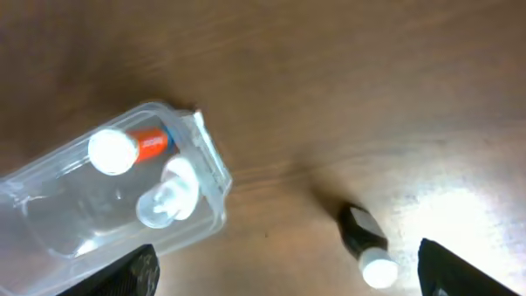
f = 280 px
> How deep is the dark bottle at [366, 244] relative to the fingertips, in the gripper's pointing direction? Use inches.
5.7
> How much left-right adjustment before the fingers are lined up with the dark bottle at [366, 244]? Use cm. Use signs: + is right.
8.8
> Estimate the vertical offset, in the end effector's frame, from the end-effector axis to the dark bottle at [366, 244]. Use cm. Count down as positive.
12.3
